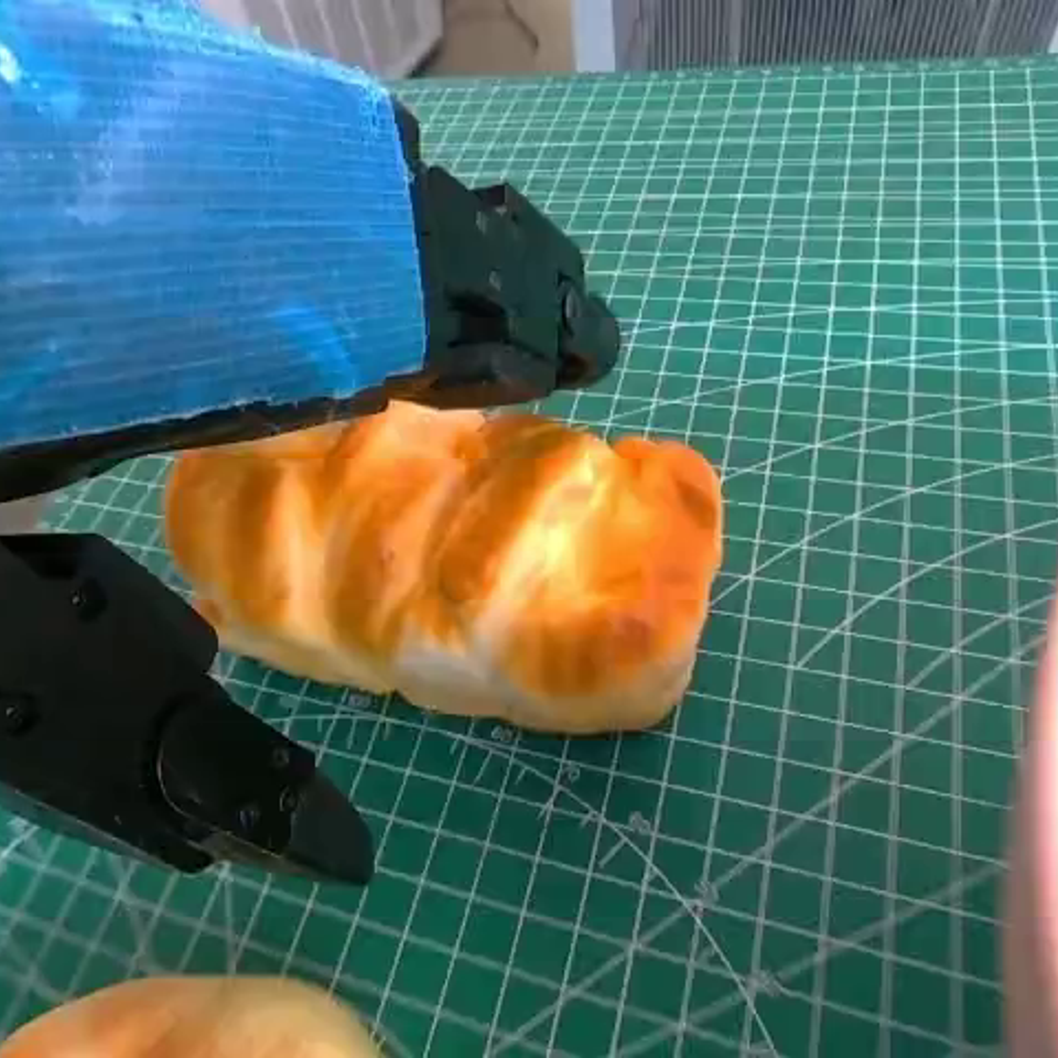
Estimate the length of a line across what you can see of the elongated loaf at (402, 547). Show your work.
Physical span ≈ 10.7 cm
Endpoints: (164, 502), (708, 605)
Apparent span = √((708 - 164)² + (605 - 502)²) = 554 px
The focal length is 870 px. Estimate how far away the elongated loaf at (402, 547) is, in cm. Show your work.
Distance from the camera = focal length · physical span / apparent span = 870 · 10.7 / 554 = 16.8 cm
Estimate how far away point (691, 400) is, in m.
0.215
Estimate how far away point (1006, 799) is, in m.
0.147
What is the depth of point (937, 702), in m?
0.159
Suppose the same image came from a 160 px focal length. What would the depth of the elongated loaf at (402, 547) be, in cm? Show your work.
Distance from the camera = focal length · physical span / apparent span = 160 · 10.7 / 554 = 3.1 cm
